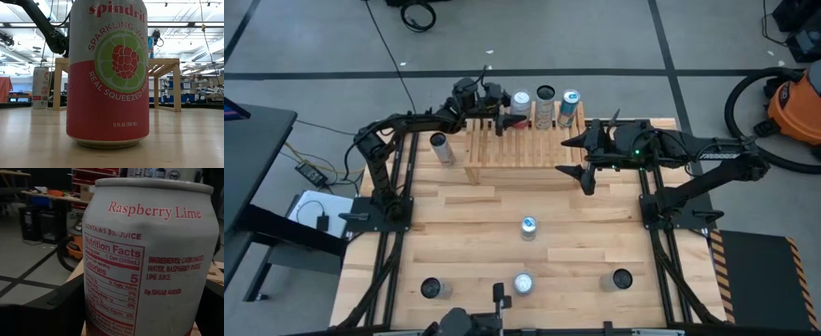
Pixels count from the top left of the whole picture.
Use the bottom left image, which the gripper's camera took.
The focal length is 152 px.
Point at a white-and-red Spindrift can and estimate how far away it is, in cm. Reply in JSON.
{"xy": [147, 256], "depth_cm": 6.0}
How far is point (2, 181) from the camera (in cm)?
277.6
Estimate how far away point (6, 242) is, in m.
2.30
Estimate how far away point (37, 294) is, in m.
1.47
